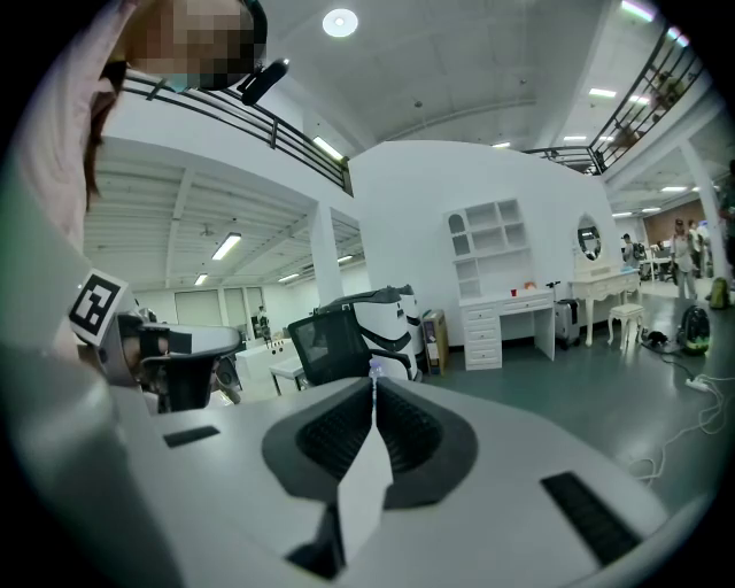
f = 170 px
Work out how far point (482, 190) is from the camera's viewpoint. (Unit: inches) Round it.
73 inches, roughly.

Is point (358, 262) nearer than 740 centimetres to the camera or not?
Yes.

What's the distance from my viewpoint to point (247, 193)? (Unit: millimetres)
About 1704 millimetres.

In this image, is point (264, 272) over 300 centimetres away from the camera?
Yes.

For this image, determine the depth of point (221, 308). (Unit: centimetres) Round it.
It's 443 centimetres away.

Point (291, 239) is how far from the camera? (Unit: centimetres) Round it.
It's 314 centimetres away.

